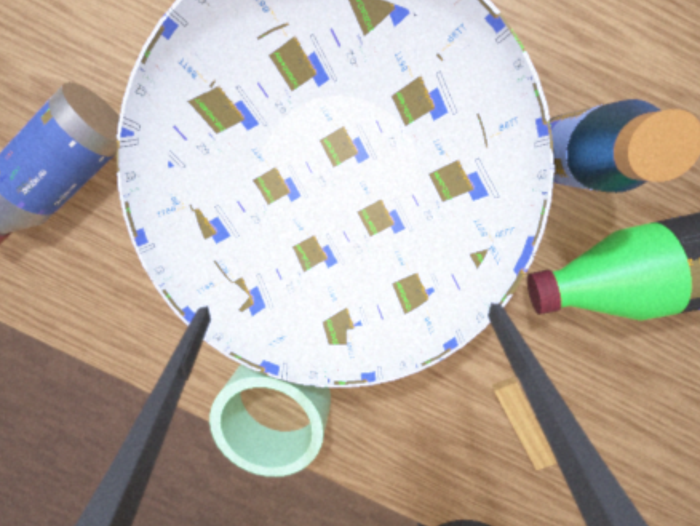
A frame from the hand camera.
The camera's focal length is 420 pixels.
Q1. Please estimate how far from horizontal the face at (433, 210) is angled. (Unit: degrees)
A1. 35°

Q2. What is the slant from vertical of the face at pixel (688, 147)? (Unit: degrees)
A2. 90°

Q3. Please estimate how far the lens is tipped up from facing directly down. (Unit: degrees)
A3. 15°

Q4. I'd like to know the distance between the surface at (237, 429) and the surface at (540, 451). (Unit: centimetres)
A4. 26.1 centimeters

